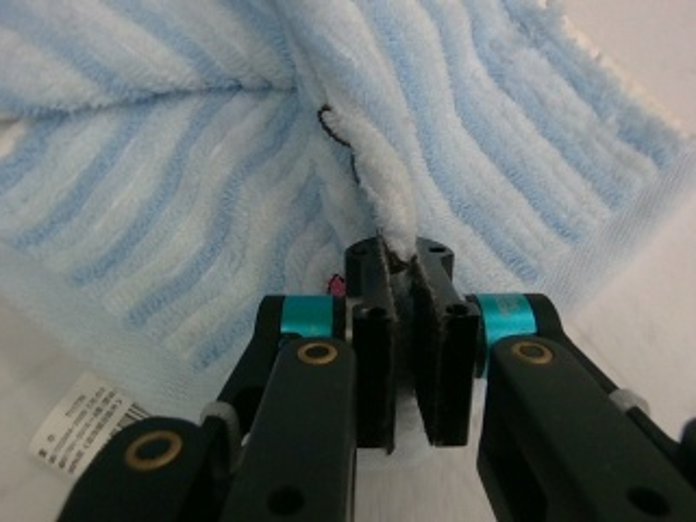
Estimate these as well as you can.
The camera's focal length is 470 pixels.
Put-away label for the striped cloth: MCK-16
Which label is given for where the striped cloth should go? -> The striped cloth should go to MCK-16.
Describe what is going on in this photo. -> A black gripper is pinching a fold of a fluffy, blue and white striped cloth. The cloth lies on a pale surface, and a white tag with printing and a barcode sticks out at the lower left.
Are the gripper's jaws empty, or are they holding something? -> Holding some fabric
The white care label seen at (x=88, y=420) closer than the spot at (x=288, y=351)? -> No
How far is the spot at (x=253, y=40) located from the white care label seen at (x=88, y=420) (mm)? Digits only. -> 102
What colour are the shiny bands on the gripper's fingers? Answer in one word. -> Teal
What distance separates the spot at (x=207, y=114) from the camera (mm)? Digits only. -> 128
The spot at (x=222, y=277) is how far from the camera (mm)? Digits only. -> 106
